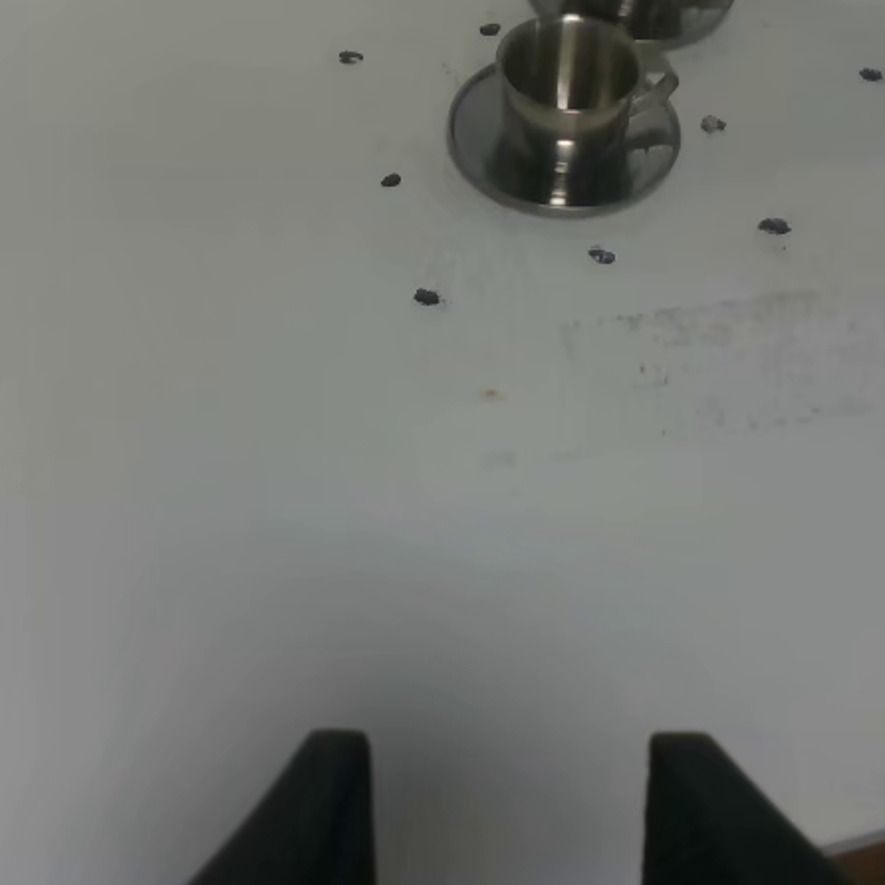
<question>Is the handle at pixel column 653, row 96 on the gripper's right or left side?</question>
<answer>right</answer>
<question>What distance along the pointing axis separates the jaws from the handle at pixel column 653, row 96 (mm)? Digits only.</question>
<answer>398</answer>
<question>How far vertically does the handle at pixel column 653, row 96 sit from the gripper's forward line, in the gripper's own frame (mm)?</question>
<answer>up by 27</answer>
